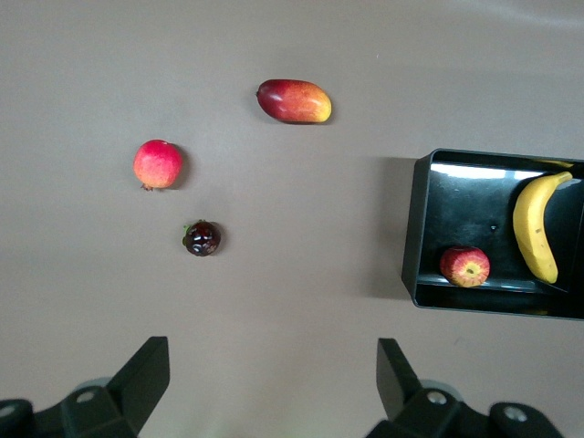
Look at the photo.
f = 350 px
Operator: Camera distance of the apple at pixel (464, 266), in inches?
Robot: 22.5 inches.
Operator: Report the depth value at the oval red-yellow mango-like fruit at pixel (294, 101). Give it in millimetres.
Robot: 552 millimetres.
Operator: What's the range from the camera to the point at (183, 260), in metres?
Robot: 0.647 metres.
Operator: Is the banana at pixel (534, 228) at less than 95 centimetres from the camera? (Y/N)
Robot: Y.
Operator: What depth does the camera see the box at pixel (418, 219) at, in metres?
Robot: 0.556 metres.
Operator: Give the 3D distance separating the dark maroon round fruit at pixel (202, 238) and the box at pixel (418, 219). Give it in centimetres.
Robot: 35.3 centimetres.
